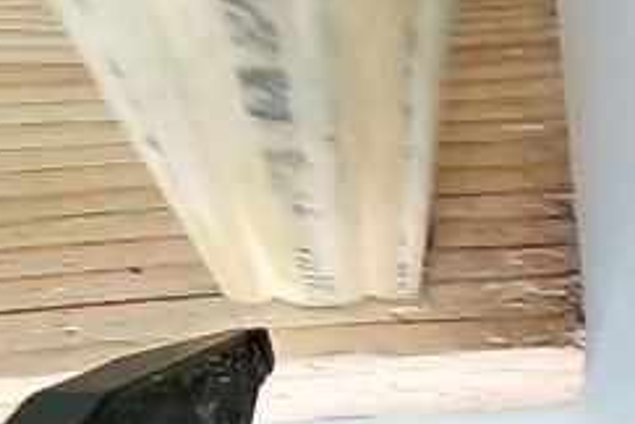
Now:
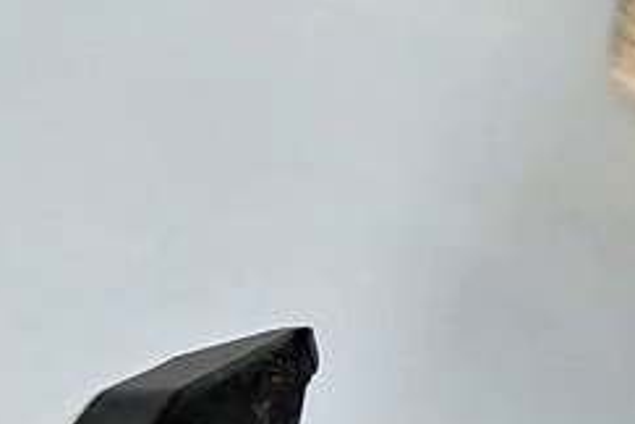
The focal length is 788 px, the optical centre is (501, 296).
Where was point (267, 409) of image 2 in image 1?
on the gripper
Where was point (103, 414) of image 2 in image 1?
on the gripper
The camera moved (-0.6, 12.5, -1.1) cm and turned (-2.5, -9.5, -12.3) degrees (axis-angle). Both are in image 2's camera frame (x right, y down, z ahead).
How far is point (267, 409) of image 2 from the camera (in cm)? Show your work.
In image 1: it moves with the camera, so can't triangulate
Depth ~ 8.7 cm
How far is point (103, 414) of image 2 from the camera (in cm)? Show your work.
In image 1: it moves with the camera, so can't triangulate
Depth ~ 6.9 cm
